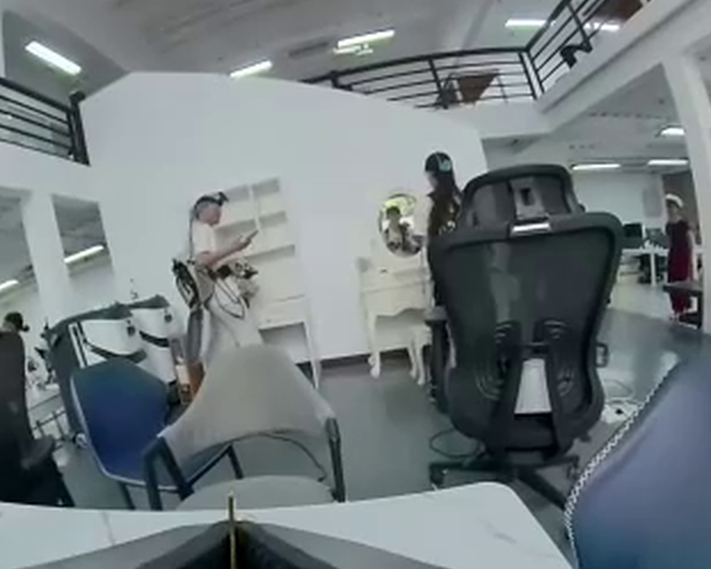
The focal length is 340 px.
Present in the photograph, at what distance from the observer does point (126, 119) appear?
308.2 cm

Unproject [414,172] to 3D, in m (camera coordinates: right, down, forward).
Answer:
(0.556, -1.011, 3.271)

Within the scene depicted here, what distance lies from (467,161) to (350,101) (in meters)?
1.17

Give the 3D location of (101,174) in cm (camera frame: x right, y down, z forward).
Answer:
(-266.1, -136.7, 312.6)

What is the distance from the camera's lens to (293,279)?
10.229 feet

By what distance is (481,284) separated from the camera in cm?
98.7

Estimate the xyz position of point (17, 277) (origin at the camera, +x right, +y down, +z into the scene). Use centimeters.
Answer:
(-614.0, -47.2, 446.6)

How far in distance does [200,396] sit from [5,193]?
2.98 meters

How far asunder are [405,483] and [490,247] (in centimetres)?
104.6

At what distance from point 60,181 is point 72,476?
111.69 inches

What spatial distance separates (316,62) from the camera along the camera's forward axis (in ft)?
22.93

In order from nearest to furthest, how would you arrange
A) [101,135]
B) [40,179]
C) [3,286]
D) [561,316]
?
[561,316] → [40,179] → [101,135] → [3,286]

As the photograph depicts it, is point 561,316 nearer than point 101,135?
Yes

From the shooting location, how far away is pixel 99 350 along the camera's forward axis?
6.516 ft

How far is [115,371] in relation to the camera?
1084 millimetres

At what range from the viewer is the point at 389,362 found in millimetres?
3218

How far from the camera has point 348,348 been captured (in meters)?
3.20

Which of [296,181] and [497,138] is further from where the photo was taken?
[497,138]

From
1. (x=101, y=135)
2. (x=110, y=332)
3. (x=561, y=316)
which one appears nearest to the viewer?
(x=561, y=316)

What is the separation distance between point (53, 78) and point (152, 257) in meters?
4.31

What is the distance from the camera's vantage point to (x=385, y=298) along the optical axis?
119.26 inches

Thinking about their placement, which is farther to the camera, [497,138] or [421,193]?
[497,138]

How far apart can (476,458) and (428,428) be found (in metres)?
0.65
